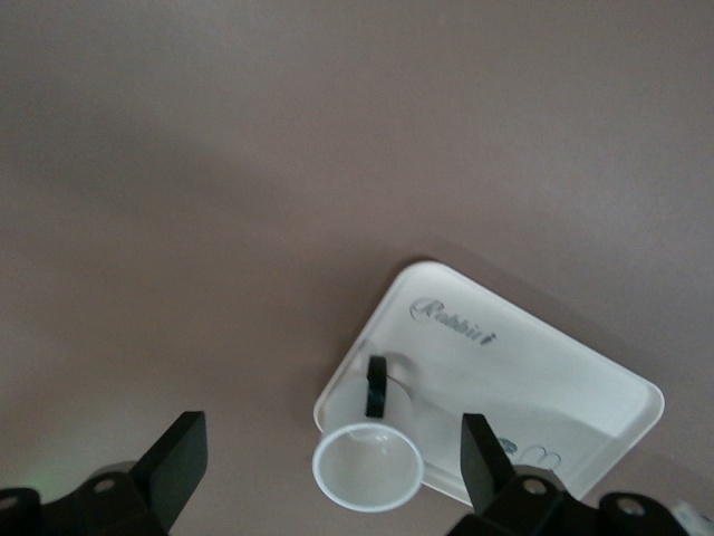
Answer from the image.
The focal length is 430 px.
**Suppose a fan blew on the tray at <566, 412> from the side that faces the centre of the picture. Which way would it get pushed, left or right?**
right

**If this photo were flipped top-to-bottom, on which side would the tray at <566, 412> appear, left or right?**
right

